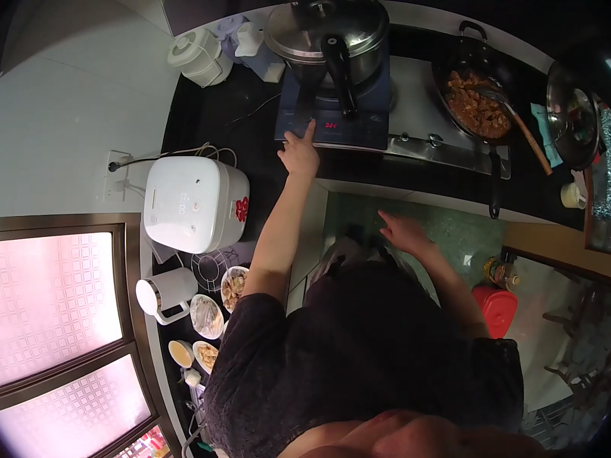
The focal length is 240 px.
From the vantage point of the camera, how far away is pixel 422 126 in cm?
63.7

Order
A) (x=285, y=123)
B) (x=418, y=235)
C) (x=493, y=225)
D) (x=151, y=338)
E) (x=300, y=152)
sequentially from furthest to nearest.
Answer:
(x=493, y=225) > (x=151, y=338) > (x=285, y=123) > (x=300, y=152) > (x=418, y=235)

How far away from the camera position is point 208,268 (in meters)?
0.825

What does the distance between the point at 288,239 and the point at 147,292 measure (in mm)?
596

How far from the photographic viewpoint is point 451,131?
24.74 inches

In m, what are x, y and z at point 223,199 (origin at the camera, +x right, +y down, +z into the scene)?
(-0.223, -0.079, 0.609)

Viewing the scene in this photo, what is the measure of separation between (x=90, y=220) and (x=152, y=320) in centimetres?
52.7

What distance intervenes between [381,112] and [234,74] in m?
0.650

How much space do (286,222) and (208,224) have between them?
0.869 feet

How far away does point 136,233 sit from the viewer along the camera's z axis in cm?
75.1

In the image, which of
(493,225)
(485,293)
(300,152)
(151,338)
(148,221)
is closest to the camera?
(300,152)

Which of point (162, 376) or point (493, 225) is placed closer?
point (162, 376)

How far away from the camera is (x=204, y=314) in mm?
846

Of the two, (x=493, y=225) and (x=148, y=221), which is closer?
(x=148, y=221)

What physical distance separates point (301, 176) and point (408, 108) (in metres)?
0.462

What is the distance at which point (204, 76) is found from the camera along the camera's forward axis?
0.726 m

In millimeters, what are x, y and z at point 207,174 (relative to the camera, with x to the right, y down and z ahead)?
(-264, -149, 587)

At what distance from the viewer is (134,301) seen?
0.748m

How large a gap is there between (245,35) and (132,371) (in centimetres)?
137.9

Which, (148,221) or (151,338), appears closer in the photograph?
(148,221)

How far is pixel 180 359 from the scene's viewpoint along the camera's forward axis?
2.838ft

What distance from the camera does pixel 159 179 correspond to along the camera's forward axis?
0.640 m

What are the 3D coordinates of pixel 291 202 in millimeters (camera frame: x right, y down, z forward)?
(-29, -55, 482)
